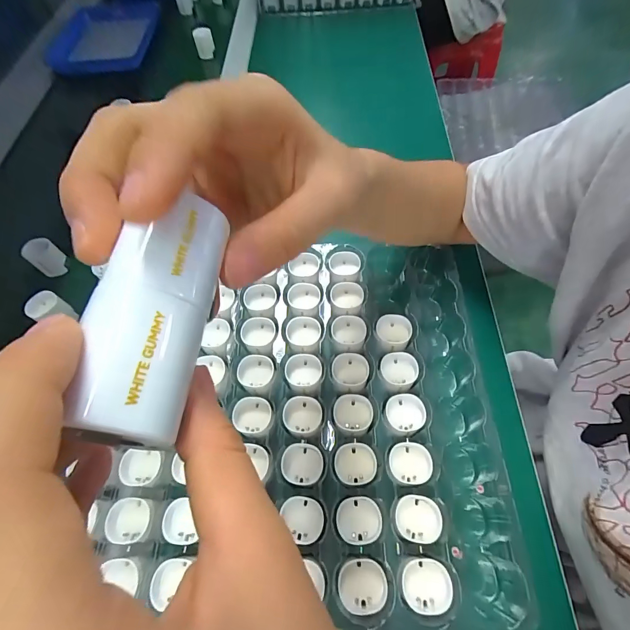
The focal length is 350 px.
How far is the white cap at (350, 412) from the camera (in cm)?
28.4
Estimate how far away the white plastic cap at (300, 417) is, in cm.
28.5
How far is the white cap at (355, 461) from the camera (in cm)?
26.8
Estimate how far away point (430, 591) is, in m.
0.221
